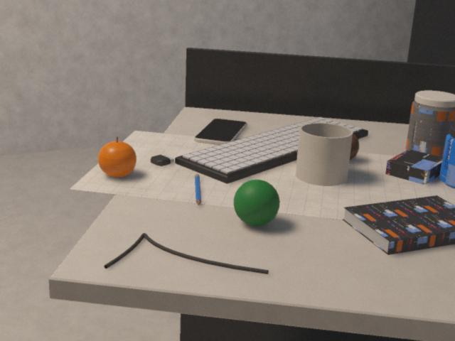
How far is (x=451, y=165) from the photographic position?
109.5cm

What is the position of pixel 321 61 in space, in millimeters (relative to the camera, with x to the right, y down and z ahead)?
(223, -258, 1525)

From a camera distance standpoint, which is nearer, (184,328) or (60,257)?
(184,328)

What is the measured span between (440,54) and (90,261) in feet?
11.429

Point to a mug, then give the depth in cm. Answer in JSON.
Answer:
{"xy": [323, 154], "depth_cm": 107.1}

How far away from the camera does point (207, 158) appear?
1143 mm

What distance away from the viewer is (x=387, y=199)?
1.047 m

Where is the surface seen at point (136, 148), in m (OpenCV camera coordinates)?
(-0.174, -0.041, 1.230)

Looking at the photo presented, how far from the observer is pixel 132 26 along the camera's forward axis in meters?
3.519

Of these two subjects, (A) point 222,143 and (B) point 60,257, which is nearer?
(A) point 222,143

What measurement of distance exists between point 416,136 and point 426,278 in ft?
1.602

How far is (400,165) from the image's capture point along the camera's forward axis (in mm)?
1134

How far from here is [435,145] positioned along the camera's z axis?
1.224 meters

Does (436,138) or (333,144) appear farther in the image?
(436,138)

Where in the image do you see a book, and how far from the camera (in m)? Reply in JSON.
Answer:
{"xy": [404, 224], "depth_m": 0.908}

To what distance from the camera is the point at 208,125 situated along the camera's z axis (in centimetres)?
137.0

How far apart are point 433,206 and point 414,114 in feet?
1.019

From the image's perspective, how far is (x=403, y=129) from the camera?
143.7 cm

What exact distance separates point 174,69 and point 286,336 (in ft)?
7.306
